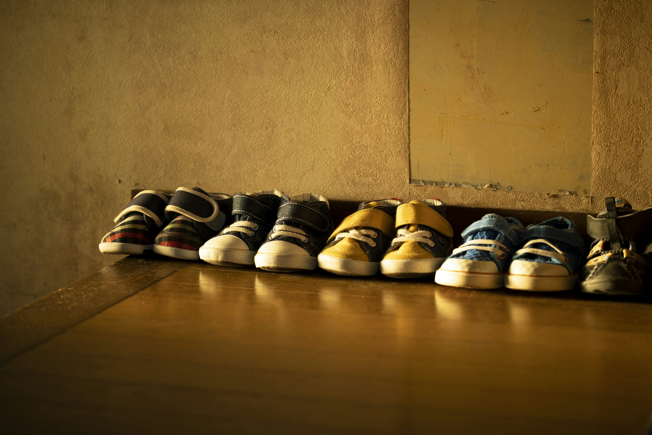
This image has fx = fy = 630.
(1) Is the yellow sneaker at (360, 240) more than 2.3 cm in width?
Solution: Yes.
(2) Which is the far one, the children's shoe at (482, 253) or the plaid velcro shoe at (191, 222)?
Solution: plaid velcro shoe
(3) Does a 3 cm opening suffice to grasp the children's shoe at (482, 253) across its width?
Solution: No.
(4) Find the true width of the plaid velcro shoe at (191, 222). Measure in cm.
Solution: 5.8
